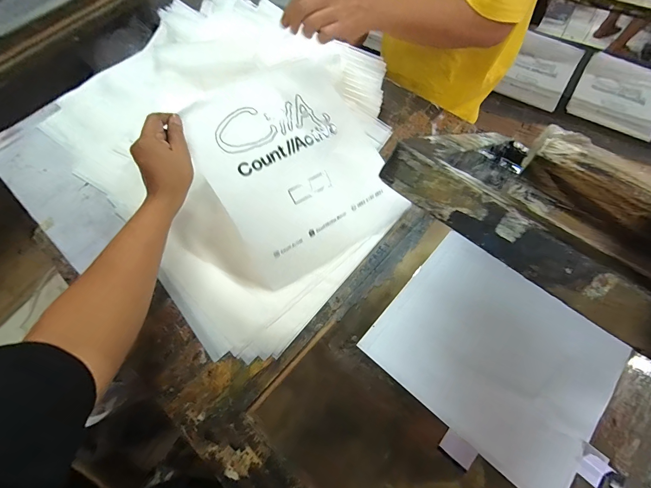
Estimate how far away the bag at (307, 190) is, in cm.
53.2
